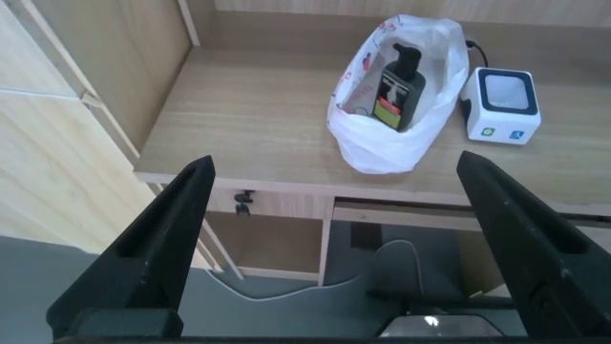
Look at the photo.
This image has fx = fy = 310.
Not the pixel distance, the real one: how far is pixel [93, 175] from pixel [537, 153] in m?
approx. 0.782m
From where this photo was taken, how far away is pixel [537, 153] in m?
approx. 0.505m
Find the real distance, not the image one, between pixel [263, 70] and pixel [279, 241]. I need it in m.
approx. 0.591m
